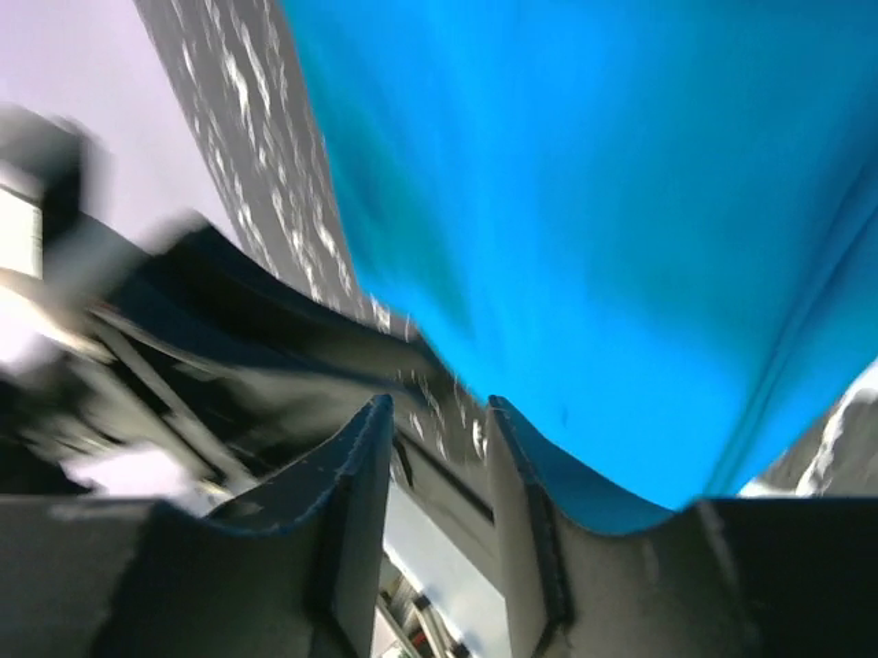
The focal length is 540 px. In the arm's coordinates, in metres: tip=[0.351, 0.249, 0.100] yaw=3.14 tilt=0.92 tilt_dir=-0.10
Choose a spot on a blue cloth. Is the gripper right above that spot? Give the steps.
Blue cloth: pixel (611, 198)
Going straight down, the gripper lands at: (597, 305)
Offset right in the image ~ -0.006 m (measured parallel to the ground, though from here the point appears right of the landing spot)
Offset up in the image ~ 0.036 m
Image right, in the arm's axes = (cos(yaw), sin(yaw)) = (cos(3.14), sin(3.14)) = (-1.000, 0.002)
Image up, in the arm's axes = (-sin(yaw), cos(yaw)) = (-0.002, -1.000)
Move = offset right * image right + offset up * image up = -0.006 * (-1.000, 0.002) + 0.036 * (-0.002, -1.000) = (0.006, -0.036) m
Target = tip + move = (0.351, 0.249) + (0.006, -0.036) = (0.357, 0.213) m
Length of the move = sqrt(0.006**2 + (-0.036)**2) = 0.036 m
Lined up (within 0.02 m)? 0.036 >= 0.02, so no
